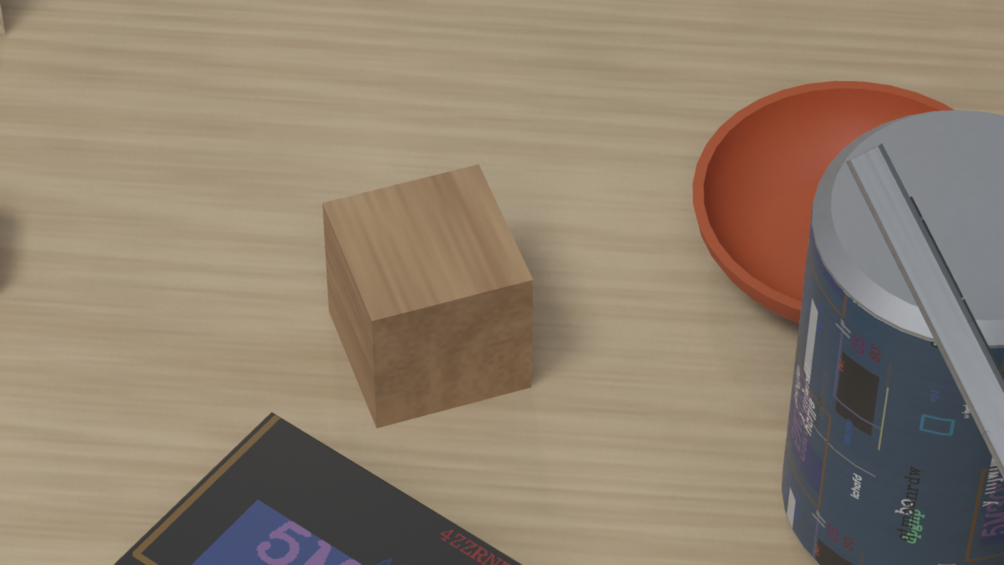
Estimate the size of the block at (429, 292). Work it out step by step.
Physical span: about 6.1 cm
Edges: (401, 183), (460, 406)
Span in the image = sqrt((460 - 401)^2 + (406 - 183)^2) = 231 px
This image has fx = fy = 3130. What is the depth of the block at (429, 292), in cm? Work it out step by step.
Distance from the camera = focal length * physical span / span in the image = 3130 * 6.1 / 231 = 82.7 cm
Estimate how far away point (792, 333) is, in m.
0.842
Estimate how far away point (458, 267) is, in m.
0.799
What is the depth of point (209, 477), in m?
0.773
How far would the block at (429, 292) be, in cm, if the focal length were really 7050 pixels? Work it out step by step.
Distance from the camera = focal length * physical span / span in the image = 7050 * 6.1 / 231 = 186.2 cm
